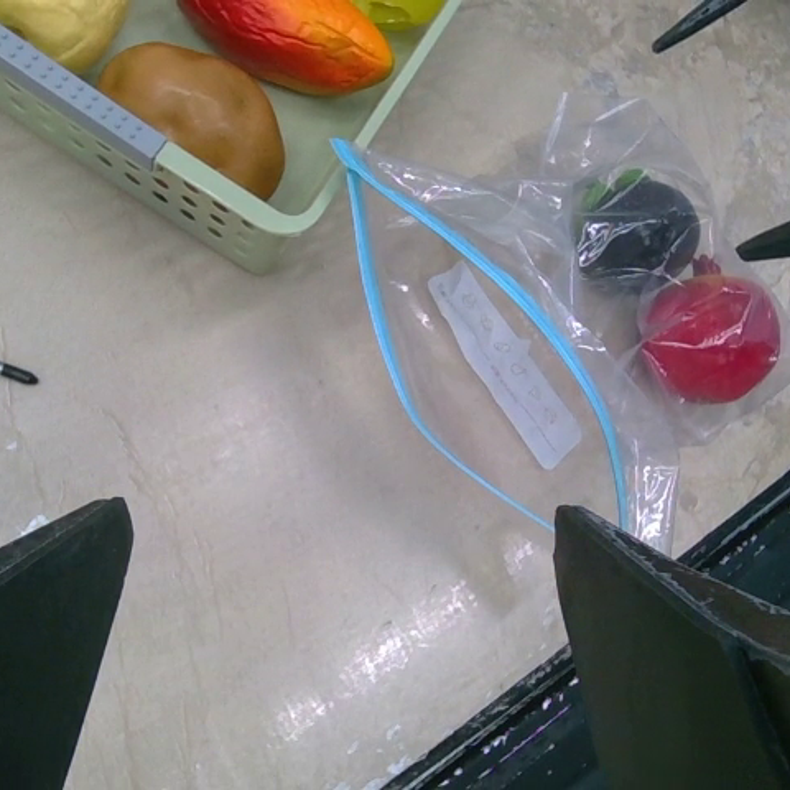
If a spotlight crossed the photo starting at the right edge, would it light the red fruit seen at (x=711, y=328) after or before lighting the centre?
before
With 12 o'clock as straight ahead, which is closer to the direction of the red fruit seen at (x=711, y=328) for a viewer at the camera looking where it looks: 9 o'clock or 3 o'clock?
3 o'clock
